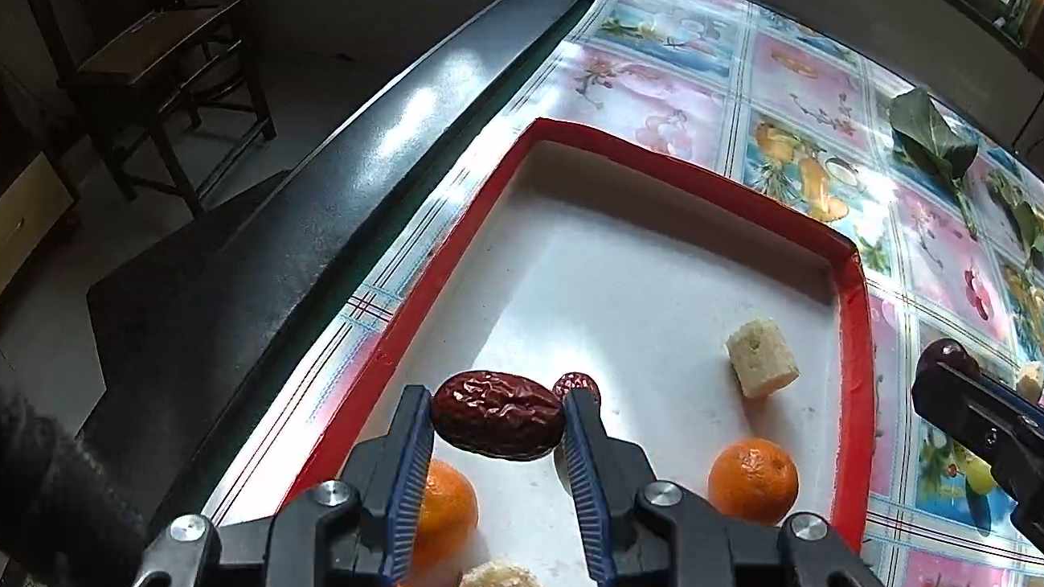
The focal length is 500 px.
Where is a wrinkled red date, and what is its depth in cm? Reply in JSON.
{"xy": [497, 414], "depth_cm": 11.2}
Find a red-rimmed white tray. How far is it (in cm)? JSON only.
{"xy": [673, 179], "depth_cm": 25.5}
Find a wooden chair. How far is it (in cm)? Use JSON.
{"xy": [142, 51], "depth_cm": 89.3}
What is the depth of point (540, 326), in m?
0.22
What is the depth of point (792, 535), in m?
0.06
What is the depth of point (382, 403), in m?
0.18
